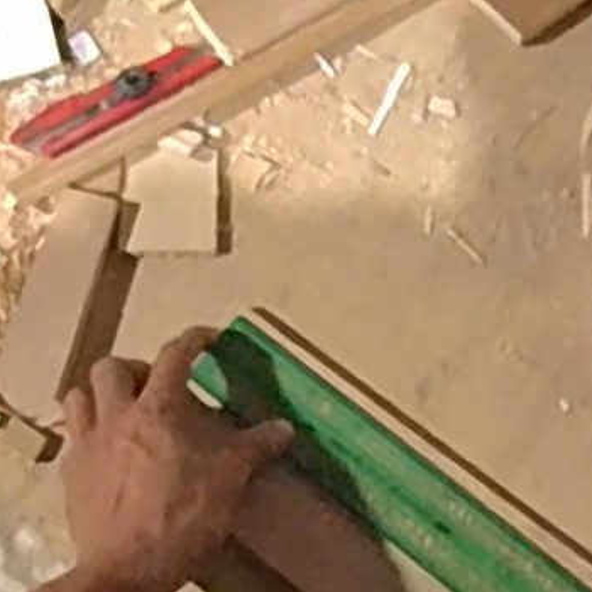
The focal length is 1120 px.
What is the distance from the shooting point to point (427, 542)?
62.6 centimetres

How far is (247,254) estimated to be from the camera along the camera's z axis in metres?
0.674

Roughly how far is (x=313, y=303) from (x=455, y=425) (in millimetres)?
107

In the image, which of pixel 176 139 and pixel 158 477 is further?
pixel 176 139

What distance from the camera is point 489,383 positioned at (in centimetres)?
65.3

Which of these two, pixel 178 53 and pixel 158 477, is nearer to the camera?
pixel 158 477

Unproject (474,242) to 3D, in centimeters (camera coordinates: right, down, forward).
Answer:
(10.8, -3.3, 67.5)

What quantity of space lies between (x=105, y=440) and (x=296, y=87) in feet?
0.829

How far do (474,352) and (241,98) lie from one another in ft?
0.694

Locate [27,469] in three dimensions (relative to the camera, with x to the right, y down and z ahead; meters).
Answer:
(-0.150, 0.095, 0.644)

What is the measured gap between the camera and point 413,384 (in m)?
0.654

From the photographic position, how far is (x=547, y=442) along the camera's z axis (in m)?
0.643

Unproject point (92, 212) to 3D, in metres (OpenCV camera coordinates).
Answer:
(-0.122, -0.050, 0.665)

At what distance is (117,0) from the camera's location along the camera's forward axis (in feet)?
2.346

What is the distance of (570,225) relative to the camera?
2.215ft

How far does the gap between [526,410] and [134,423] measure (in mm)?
223

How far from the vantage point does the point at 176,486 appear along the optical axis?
0.553 meters

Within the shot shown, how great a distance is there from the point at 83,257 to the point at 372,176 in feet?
0.596

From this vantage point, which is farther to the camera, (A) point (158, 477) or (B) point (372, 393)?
(B) point (372, 393)

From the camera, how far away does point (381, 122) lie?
2.280 feet

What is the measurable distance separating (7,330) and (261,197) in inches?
6.61
